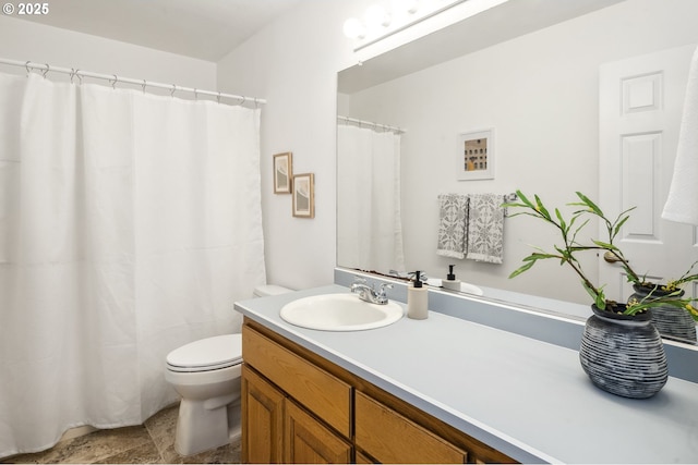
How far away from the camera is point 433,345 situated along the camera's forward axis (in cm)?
111

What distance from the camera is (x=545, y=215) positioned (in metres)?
0.97

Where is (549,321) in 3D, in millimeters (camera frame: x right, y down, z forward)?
(598, 267, 1132)

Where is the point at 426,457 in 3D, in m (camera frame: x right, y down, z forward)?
(0.17, 0.50, 0.83)

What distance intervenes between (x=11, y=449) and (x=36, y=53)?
90.4 inches

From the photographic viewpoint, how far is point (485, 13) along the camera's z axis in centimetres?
131

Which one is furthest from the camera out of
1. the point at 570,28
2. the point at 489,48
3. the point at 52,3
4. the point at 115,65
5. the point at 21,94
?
the point at 115,65

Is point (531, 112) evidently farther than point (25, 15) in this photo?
No

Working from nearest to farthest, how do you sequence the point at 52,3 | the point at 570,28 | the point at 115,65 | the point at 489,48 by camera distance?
the point at 570,28 < the point at 489,48 < the point at 52,3 < the point at 115,65

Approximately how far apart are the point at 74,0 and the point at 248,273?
1.83m

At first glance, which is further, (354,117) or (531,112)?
(354,117)

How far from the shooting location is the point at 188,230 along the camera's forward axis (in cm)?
224

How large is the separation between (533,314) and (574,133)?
56 cm

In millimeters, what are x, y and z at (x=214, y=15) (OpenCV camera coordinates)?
(-815, -1313, 2291)

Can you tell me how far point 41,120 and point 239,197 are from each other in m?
1.03

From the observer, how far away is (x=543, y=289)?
1204 mm

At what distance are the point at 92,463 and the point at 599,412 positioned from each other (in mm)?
2152

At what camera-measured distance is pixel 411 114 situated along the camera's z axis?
5.13ft

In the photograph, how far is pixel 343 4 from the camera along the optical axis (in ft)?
6.14

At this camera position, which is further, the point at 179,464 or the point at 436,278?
the point at 179,464

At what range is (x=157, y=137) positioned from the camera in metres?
2.13

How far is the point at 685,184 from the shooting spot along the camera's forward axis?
815 mm

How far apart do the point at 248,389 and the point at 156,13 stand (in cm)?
220
